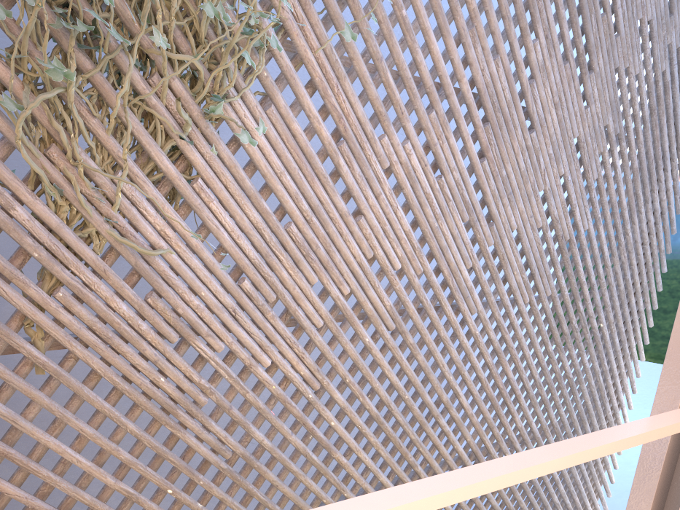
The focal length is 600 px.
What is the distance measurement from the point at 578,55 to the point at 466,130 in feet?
2.70

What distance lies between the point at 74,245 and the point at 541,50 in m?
2.07

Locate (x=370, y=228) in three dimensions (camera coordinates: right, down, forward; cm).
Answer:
(11, -8, 229)

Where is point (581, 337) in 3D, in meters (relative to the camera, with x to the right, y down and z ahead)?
(1.40, 0.46, 3.61)

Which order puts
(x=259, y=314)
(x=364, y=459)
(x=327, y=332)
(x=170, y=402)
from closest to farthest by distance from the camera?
1. (x=170, y=402)
2. (x=259, y=314)
3. (x=364, y=459)
4. (x=327, y=332)

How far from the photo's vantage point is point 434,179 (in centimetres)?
248

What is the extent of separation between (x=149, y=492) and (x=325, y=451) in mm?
1216

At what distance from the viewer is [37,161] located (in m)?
1.53

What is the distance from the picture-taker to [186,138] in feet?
5.85

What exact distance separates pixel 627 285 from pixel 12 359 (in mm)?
3370

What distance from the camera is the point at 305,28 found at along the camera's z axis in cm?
205

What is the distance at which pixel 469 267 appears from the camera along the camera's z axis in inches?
106

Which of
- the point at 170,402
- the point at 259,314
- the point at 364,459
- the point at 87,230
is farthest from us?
the point at 364,459

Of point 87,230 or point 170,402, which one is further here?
point 170,402

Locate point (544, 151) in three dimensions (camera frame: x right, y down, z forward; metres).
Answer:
(0.87, -0.40, 2.97)

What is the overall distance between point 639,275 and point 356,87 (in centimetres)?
204

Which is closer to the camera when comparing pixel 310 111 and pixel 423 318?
pixel 310 111

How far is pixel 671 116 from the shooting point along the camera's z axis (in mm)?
3802

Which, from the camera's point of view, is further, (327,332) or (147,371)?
(327,332)

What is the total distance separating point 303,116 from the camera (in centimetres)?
365

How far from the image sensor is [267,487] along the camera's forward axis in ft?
11.7

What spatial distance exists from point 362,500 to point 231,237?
1.70 metres

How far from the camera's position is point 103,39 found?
1.60 m
